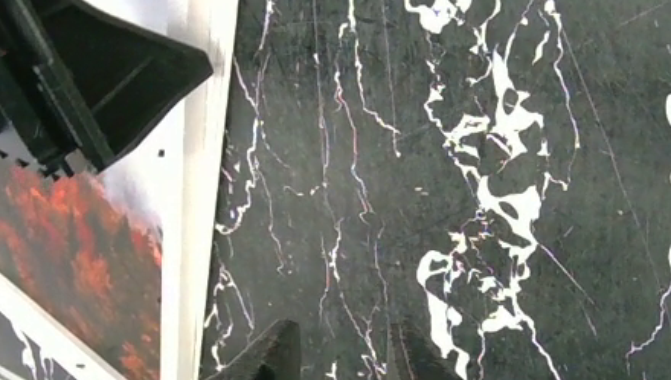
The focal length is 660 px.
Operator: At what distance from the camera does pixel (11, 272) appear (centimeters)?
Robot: 58.6 centimeters
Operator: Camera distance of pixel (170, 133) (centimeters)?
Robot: 38.7 centimeters
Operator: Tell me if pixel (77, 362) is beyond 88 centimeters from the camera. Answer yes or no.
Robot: No
